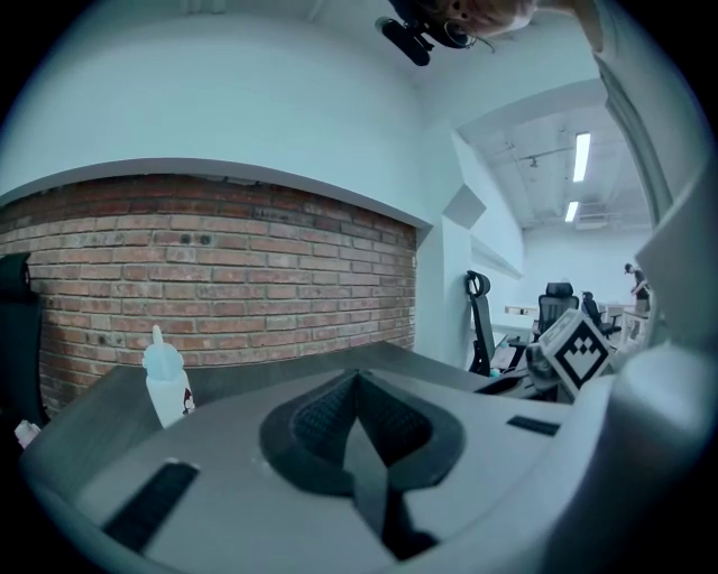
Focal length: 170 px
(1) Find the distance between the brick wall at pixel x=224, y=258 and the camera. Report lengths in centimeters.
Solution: 48.6 centimeters
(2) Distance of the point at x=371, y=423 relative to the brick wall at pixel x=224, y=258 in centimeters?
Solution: 64.0 centimeters
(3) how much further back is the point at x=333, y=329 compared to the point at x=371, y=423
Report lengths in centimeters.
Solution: 63.5 centimeters
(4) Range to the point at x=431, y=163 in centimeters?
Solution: 86.7 centimeters
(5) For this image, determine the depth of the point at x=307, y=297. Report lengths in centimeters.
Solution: 65.6 centimeters
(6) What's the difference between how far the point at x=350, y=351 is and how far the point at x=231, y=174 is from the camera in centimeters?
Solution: 29.8 centimeters
